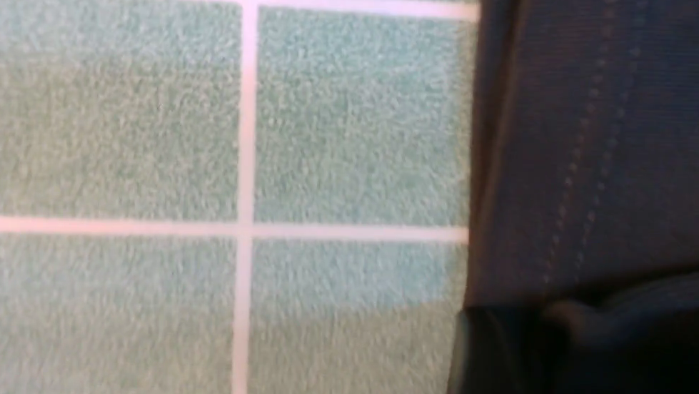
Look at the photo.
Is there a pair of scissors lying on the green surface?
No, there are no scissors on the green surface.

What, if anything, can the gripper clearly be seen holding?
The gripper cannot clearly be seen holding anything.

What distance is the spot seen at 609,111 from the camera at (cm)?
11.2

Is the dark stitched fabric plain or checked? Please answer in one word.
Plain

